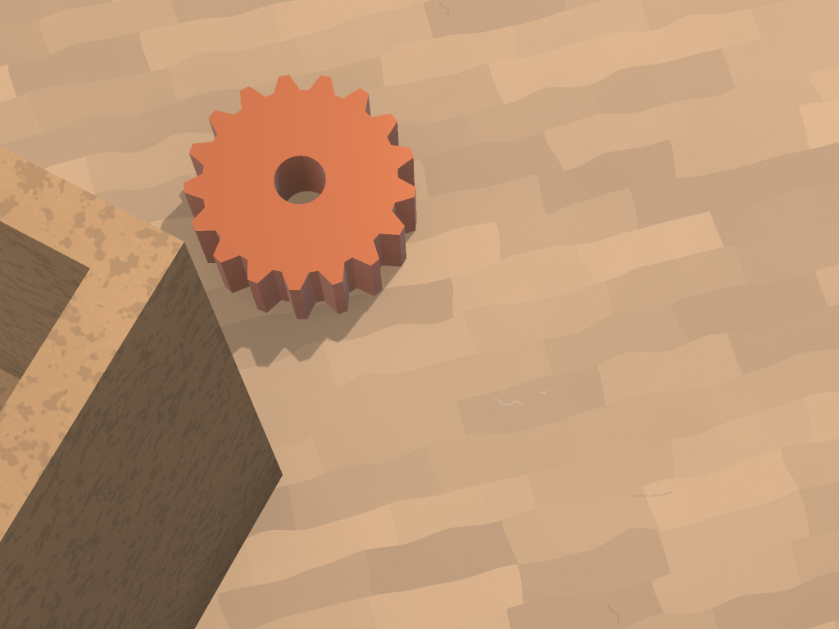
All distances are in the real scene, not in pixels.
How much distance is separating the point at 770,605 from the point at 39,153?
21.8 centimetres

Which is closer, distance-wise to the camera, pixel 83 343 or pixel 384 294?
pixel 83 343

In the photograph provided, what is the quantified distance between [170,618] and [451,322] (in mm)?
105

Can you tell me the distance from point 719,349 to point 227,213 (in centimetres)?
12.7

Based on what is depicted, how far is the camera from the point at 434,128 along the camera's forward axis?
0.446 m

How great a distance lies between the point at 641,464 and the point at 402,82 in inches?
4.67

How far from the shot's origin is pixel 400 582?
411 mm

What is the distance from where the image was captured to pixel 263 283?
41.3 centimetres

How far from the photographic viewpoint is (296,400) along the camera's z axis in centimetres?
42.5

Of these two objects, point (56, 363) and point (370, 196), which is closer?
point (56, 363)

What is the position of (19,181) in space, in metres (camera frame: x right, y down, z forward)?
(-0.061, -0.020, 0.260)

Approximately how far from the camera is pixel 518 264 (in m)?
0.435

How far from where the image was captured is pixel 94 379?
0.824ft

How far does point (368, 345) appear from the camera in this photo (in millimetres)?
429

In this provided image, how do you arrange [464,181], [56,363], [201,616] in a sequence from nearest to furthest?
[56,363] → [201,616] → [464,181]

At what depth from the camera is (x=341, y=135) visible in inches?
16.55

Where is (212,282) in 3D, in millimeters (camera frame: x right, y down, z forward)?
(-53, -8, 435)
